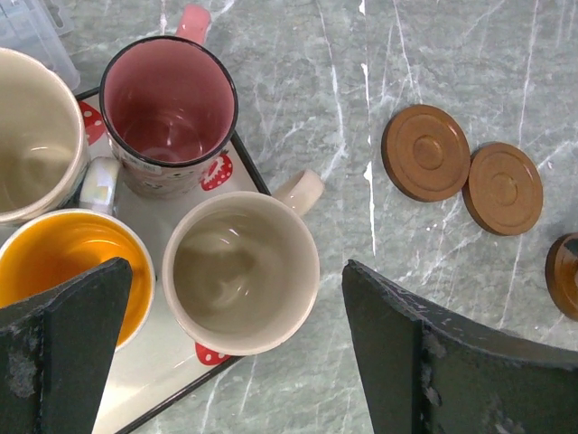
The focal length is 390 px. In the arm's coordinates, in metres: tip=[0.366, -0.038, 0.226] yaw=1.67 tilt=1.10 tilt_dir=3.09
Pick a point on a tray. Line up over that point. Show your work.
Tray: pixel (162, 366)
Going straight down, the gripper lands at: (180, 281)
Error right in the image ≈ -0.011 m
Error up in the image ≈ -0.072 m
Image right, in the arm's axes = (cos(yaw), sin(yaw)) = (cos(1.67), sin(1.67)) = (-0.099, 0.995)
Image up, in the arm's axes = (-sin(yaw), cos(yaw)) = (-0.995, -0.099)
Move = error right · image right + error up · image up = -0.011 · (-0.099, 0.995) + (-0.072) · (-0.995, -0.099) = (0.073, -0.004) m
Target = tip + move = (0.366, -0.038) + (0.073, -0.004) = (0.439, -0.042) m
Distance to move = √(0.073² + (-0.004)²) = 0.073 m
Already lined up (within 0.02 m)? 0.073 ≥ 0.02, so no
